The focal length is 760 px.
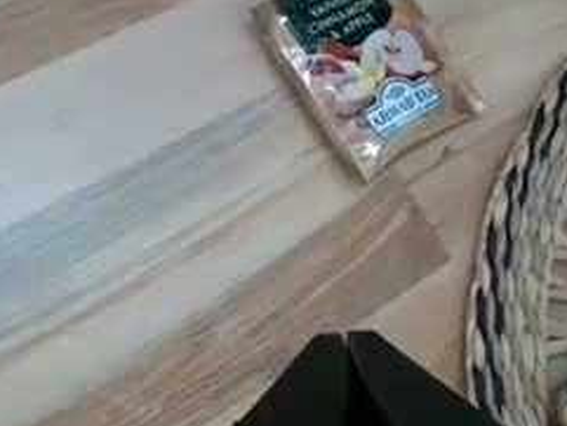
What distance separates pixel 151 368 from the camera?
245 mm

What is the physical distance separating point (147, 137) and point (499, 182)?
13.3 centimetres

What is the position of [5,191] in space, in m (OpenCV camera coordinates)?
(-0.090, -0.007, 0.246)

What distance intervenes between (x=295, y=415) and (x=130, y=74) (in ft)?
0.682

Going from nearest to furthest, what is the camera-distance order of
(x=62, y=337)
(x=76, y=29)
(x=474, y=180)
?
(x=62, y=337) → (x=76, y=29) → (x=474, y=180)

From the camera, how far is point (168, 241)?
256 millimetres

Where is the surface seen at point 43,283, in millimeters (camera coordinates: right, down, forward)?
(-77, 23, 242)

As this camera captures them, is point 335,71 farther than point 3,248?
Yes

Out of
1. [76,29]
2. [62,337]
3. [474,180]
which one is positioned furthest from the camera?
[474,180]

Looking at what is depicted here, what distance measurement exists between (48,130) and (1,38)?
3.6 centimetres

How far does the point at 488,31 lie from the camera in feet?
1.015

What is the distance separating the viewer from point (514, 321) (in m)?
0.279

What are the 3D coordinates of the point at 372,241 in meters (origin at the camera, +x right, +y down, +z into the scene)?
(0.032, 0.010, 0.275)

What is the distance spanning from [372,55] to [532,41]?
7.3 centimetres

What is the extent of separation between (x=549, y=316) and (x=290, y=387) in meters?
0.222

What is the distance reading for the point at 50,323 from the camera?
24.0 centimetres

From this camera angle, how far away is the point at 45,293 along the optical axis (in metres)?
0.242

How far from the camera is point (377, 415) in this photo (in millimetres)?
81

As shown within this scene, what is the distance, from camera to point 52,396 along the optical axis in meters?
0.235

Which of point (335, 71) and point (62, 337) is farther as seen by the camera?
point (335, 71)

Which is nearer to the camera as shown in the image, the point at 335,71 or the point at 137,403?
the point at 137,403

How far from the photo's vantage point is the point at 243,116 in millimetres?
274

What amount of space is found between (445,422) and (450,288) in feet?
0.685
